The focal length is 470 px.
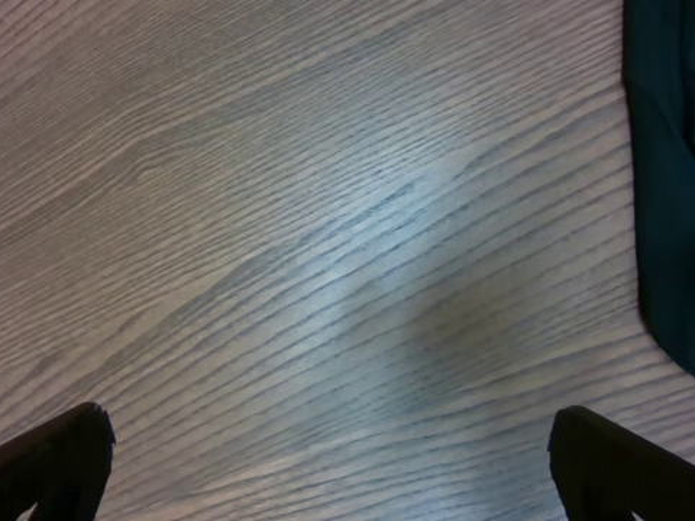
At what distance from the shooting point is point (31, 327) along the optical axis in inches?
12.41

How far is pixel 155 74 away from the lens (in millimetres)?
300

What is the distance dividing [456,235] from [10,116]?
31.3 cm

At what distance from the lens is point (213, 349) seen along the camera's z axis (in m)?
0.29

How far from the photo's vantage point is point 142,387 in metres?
0.30

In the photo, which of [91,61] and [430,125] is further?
[91,61]

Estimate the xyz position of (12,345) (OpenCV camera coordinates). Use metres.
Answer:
(-0.235, 0.059, 0.318)

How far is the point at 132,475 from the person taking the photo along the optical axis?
304mm

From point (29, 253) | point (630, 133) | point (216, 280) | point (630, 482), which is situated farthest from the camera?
point (29, 253)

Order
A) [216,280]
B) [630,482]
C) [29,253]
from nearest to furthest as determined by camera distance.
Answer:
[630,482] → [216,280] → [29,253]

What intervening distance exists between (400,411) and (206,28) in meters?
0.27

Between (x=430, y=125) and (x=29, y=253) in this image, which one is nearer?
(x=430, y=125)

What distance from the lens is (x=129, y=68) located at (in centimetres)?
30.3

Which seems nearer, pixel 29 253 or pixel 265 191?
pixel 265 191

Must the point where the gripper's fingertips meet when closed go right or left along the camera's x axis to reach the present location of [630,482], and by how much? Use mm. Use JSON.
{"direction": "right", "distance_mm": 47}

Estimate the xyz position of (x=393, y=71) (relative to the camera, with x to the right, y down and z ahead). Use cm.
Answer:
(2.7, -11.1, 27.6)

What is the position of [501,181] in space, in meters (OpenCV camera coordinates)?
(0.087, -0.044, 0.267)

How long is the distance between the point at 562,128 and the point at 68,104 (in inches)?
12.33

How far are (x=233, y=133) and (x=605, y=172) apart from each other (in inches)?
8.52

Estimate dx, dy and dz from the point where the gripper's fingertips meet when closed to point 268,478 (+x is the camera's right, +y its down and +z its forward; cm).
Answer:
(-4.5, 10.1, 19.5)

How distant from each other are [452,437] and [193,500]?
17.0cm

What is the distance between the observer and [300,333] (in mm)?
286

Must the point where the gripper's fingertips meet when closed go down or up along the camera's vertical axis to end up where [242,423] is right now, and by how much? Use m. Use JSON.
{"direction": "down", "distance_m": 0.068}

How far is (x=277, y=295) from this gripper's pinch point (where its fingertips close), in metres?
0.20

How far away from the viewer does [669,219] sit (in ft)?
0.80

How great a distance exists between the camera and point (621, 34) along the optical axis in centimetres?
25.7
